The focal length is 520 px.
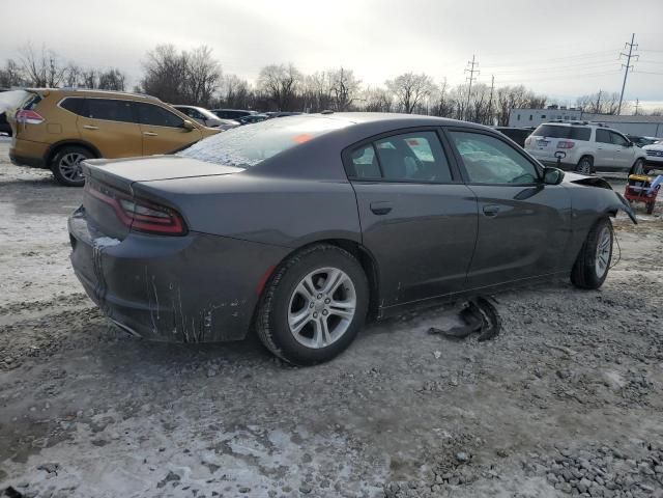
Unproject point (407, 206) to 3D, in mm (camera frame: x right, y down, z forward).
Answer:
(491, -270, 3361)

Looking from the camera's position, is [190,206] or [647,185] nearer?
[190,206]

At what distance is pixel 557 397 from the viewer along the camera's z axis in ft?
9.85

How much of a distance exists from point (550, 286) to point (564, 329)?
1.10 meters

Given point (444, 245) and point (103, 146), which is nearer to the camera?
point (444, 245)

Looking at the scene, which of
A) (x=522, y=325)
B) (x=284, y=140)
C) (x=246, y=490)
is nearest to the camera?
(x=246, y=490)

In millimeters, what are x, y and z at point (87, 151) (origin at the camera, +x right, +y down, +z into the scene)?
(-4378, -1738, 9359)

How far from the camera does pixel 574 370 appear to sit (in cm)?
333

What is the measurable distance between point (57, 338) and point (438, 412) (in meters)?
2.45

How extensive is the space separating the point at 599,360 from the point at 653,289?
2.04m

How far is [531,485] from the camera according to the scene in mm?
2277

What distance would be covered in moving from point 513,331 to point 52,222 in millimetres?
5640

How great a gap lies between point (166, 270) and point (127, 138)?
795cm

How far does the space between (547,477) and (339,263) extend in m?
1.53

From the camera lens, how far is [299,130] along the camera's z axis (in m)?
3.47

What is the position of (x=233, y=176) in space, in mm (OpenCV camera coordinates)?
(-548, -403, 2918)

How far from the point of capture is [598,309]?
4.43 meters

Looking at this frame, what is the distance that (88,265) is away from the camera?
299cm

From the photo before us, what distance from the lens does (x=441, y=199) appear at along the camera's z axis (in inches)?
140

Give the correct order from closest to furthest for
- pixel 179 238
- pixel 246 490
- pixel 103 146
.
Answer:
pixel 246 490, pixel 179 238, pixel 103 146

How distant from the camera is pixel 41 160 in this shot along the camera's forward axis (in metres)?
8.99

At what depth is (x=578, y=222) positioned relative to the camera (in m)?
4.61
